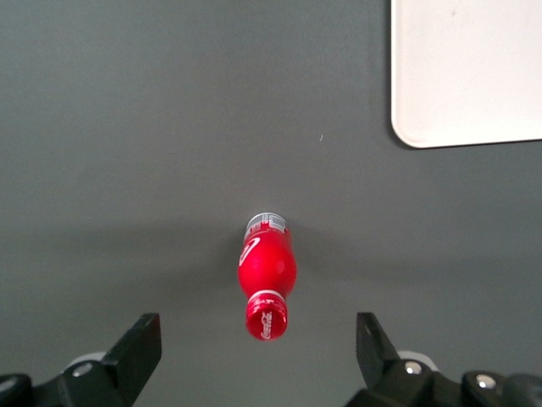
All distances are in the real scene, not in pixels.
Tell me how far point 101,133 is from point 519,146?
473 mm

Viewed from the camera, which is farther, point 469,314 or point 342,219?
point 469,314

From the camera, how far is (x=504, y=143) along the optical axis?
0.375 m

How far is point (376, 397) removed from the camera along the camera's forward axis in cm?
7.6

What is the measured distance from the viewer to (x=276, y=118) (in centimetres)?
36.5

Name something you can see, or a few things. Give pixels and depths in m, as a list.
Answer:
- bottle (266, 271): 0.261 m
- tray (468, 66): 0.353 m

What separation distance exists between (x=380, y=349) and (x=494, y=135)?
1.196ft

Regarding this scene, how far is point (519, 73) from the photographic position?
13.98 inches

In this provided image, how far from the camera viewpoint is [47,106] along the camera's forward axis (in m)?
0.357

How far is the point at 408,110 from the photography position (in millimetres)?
362

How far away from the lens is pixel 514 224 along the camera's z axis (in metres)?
0.397

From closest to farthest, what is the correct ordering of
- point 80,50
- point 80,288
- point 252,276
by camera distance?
point 252,276
point 80,50
point 80,288

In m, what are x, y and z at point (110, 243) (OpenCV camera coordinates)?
(-0.190, 0.047, 0.394)

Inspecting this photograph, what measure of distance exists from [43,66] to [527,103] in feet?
1.721

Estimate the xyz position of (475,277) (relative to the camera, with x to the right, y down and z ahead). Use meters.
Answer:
(0.258, 0.094, 0.413)

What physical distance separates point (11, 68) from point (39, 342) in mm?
327

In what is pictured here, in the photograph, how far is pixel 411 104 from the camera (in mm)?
361

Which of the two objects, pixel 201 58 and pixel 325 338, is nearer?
pixel 201 58
